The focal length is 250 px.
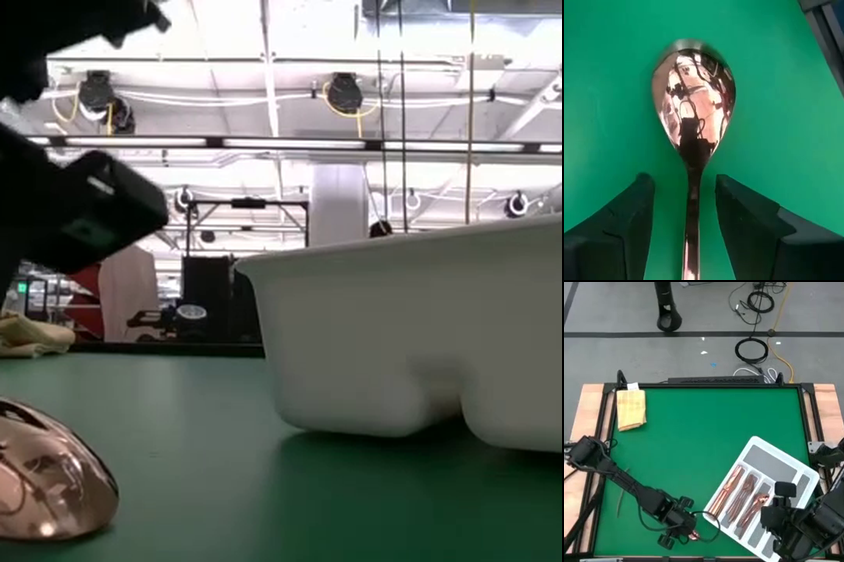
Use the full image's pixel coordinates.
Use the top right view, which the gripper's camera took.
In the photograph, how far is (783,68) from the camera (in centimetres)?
12.9

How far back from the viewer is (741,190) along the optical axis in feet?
0.296

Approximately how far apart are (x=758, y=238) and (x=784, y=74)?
3.27 inches

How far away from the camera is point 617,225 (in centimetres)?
5.9

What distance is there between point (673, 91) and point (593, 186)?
0.053 metres

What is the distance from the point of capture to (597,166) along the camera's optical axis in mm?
103

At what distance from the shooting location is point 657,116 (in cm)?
11.1

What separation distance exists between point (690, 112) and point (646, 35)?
4.2 centimetres

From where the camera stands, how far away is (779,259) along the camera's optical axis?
0.066 meters

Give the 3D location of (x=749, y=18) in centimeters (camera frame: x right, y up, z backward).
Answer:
(2.1, 5.8, -12.5)

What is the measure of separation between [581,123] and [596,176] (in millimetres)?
23

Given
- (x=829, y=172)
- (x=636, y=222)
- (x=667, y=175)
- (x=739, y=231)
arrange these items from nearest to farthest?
1. (x=636, y=222)
2. (x=739, y=231)
3. (x=667, y=175)
4. (x=829, y=172)

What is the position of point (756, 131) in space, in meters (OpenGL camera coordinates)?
(0.024, 0.004, -0.124)

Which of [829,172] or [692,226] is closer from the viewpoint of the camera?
[692,226]

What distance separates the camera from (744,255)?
0.087 meters

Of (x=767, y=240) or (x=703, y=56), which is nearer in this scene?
(x=767, y=240)

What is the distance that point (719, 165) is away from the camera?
11.7 centimetres

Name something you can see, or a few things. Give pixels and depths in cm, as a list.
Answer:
- spoon [691, 88]: 10.4 cm
